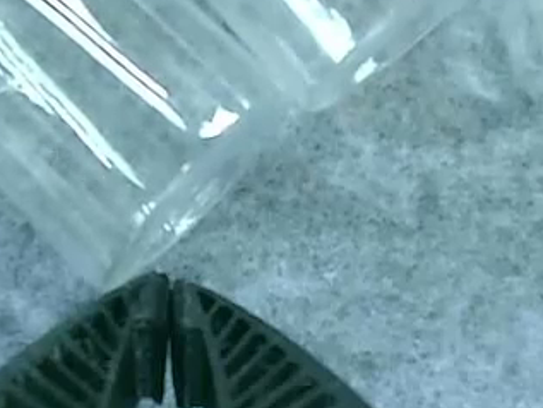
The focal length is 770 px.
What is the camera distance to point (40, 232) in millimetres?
136

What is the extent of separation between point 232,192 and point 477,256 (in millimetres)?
44

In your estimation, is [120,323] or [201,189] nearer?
[120,323]

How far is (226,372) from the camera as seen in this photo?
10.7 centimetres

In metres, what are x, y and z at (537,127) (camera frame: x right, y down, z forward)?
(0.047, -0.014, 0.141)

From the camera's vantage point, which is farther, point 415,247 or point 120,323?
point 415,247

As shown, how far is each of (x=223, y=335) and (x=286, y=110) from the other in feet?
0.15

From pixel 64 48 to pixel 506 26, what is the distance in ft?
0.27

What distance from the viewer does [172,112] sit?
5.44 inches

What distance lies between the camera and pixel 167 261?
137 mm

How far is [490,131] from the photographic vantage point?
0.14 m

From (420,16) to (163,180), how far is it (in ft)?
0.18

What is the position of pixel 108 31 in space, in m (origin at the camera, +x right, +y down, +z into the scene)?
(-0.030, -0.032, 0.138)

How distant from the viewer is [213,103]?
13.9 centimetres

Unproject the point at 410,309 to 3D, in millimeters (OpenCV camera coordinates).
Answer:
(24, 18, 138)

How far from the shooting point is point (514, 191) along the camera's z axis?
0.14 m

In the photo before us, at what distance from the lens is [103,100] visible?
138 mm

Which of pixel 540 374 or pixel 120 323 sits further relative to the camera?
pixel 540 374

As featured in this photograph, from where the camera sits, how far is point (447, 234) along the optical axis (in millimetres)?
139

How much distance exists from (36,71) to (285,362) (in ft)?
0.23
